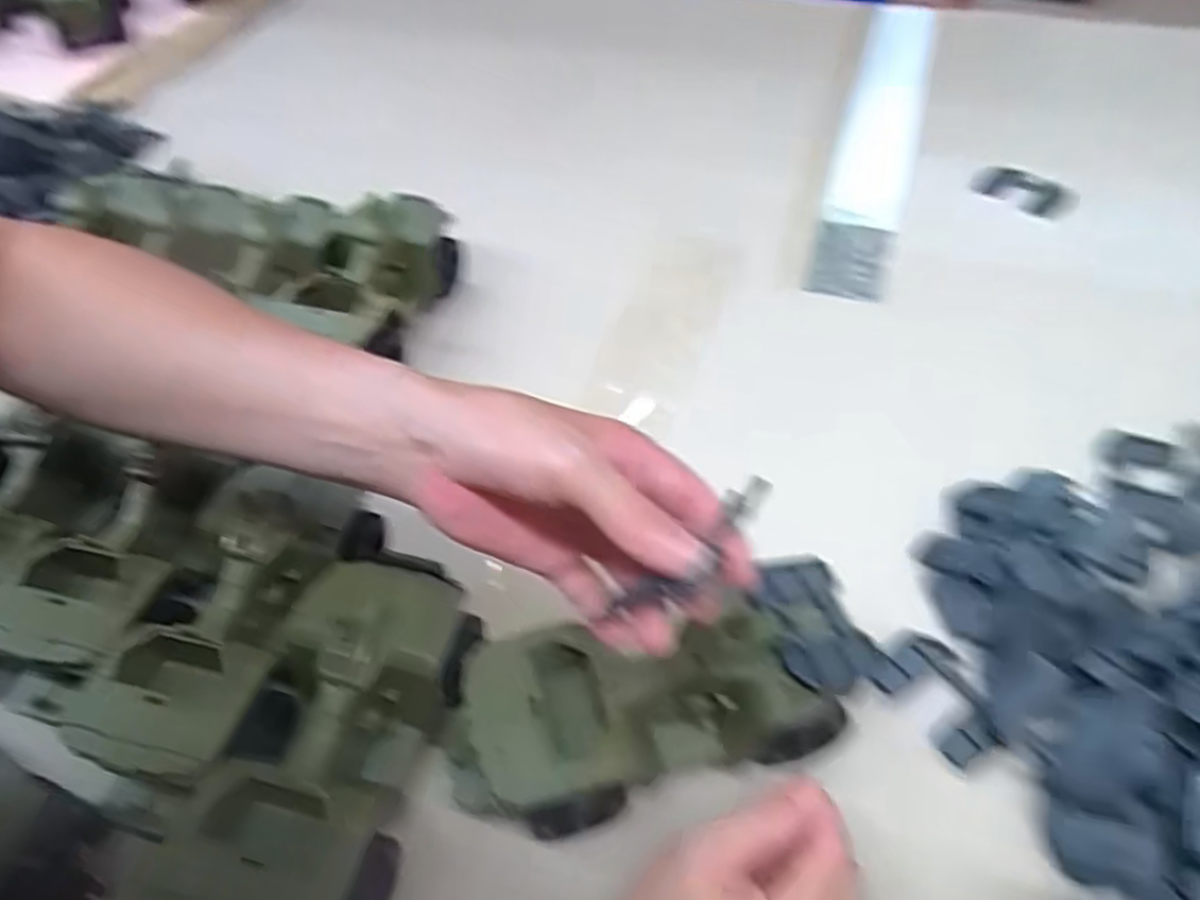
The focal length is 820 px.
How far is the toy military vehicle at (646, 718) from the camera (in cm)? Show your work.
Edge pixels: (459, 803), (810, 687)
Physical size: about 17.4 cm
Size in the image = sqrt((810 - 459)^2 + (803 - 687)^2) = 370 px
Distance = focal length * physical size / size in the image = 820 * 17.4 / 370 = 38.6 cm
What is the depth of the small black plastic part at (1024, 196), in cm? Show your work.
Edge pixels: (978, 173), (1070, 209)
Physical size: about 8.6 cm
Size in the image = sqrt((1070 - 978)^2 + (209 - 173)^2) = 99 px
Distance = focal length * physical size / size in the image = 820 * 8.6 / 99 = 71.2 cm
